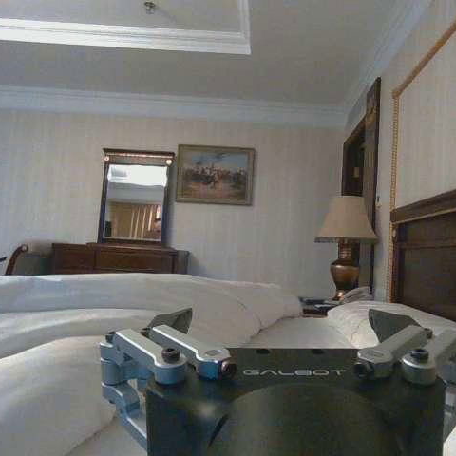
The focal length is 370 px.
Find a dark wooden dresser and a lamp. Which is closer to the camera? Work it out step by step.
Dark wooden dresser: at (72, 258), depth ≈ 328.3 cm
Lamp: at (347, 227), depth ≈ 238.8 cm
Compare the depths: 238.8 < 328.3
Closer to the camera: lamp
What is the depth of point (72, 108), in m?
3.853
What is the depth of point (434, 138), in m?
1.765
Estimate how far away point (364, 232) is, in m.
2.417
